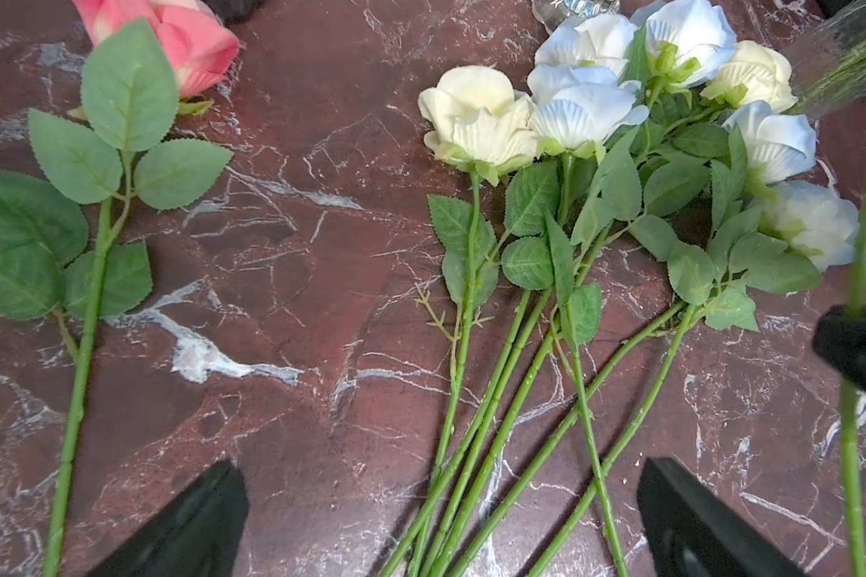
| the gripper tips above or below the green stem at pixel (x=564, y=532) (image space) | above |
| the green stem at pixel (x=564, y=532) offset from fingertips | right by 7.6 cm; down by 18.0 cm; forward by 9.2 cm |
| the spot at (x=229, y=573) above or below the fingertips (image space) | below |
